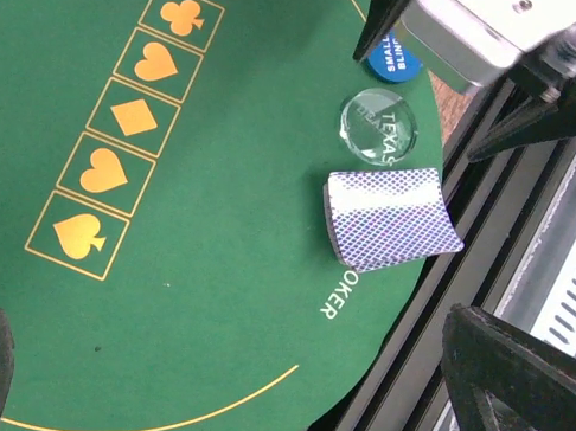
does the tool need to go right to center on the blue disc @ (394, 64)
Reply YES or NO.
YES
What is the remaining forward travel for the fingers to reach the blue disc @ (394, 64), in m?
Looks like 0.301 metres.
